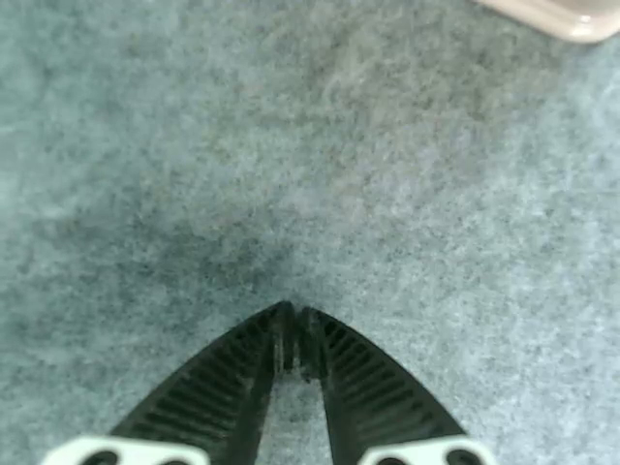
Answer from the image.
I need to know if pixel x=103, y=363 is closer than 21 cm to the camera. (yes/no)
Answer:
Yes.
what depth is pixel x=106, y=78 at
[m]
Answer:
About 0.147 m.
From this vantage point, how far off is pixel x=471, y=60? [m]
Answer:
About 0.148 m.
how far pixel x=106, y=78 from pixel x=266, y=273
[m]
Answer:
About 0.084 m.
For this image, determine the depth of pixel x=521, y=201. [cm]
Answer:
About 14.8 cm.
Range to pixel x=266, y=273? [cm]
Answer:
About 14.8 cm.
